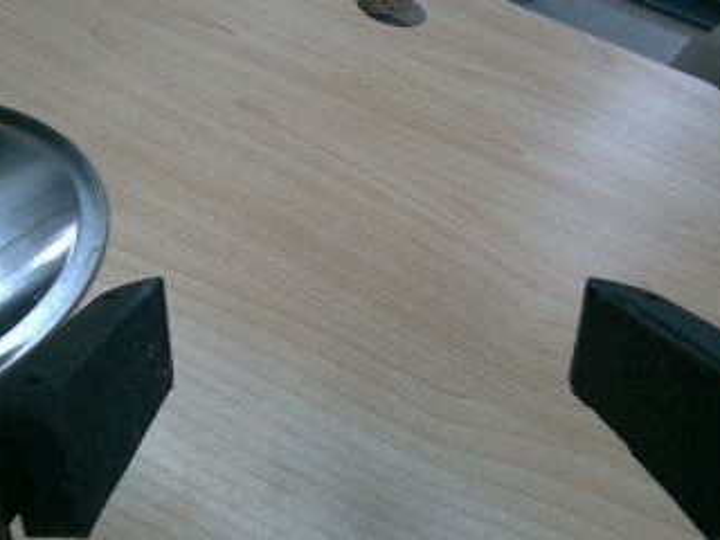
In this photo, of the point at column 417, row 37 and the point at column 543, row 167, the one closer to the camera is the point at column 543, row 167.
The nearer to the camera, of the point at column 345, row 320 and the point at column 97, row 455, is the point at column 97, row 455.
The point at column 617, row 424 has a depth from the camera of 91mm.
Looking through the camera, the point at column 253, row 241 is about 186mm away.
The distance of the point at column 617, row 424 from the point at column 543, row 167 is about 191mm.
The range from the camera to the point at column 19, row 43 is 221mm.
